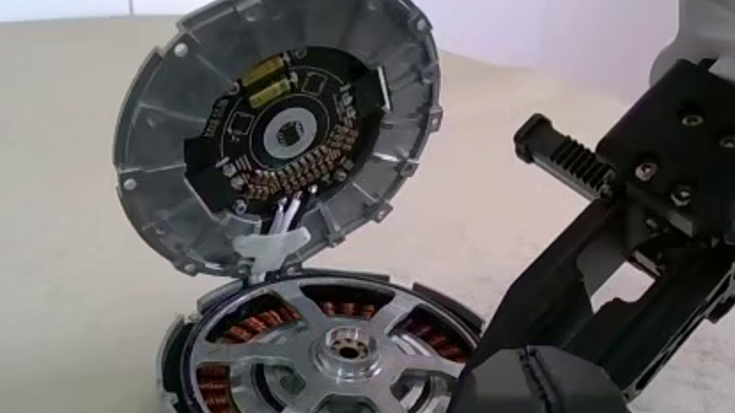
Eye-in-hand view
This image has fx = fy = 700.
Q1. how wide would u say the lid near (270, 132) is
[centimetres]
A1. 8.3 cm wide.

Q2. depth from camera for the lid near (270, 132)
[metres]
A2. It's roughly 0.169 m from the lens.

